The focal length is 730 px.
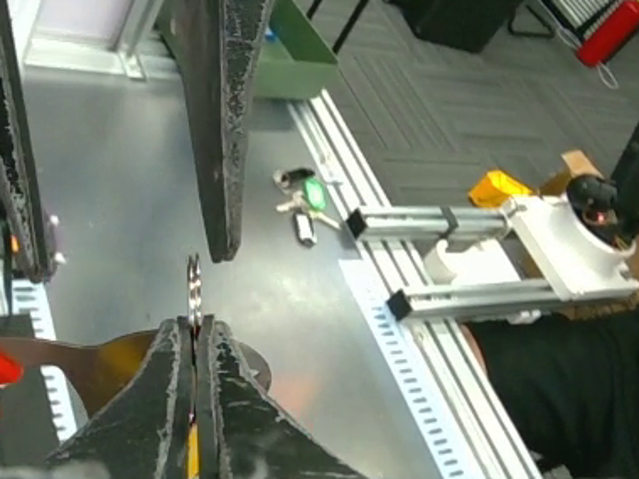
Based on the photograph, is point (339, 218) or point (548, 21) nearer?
point (339, 218)

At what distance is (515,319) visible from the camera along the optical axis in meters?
0.972

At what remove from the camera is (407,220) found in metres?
0.897

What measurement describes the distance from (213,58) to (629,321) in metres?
1.025

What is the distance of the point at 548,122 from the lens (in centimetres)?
338.2

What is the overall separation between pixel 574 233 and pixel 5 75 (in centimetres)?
91.1

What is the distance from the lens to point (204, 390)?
0.336 ft

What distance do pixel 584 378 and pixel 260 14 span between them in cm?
91.7

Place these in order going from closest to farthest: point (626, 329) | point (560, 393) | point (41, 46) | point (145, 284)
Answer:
1. point (145, 284)
2. point (41, 46)
3. point (560, 393)
4. point (626, 329)

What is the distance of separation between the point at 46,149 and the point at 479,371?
0.521 meters

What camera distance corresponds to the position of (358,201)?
912mm

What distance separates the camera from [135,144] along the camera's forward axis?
78.3cm

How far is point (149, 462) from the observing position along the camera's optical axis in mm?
75

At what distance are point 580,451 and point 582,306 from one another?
0.185m

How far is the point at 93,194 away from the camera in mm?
705

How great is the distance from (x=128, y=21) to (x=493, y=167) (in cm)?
220.8

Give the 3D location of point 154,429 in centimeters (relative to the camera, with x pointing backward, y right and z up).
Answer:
(-8.6, -2.0, -2.3)

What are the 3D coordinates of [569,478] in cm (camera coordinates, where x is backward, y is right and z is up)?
(-99.1, 31.3, -30.6)

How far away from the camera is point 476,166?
2.813m

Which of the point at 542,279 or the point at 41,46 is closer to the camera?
the point at 41,46

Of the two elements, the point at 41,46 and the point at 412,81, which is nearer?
the point at 41,46

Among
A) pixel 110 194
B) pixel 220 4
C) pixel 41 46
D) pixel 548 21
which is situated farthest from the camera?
pixel 548 21

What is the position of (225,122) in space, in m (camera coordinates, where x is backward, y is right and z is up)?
(-0.150, -0.020, 0.024)
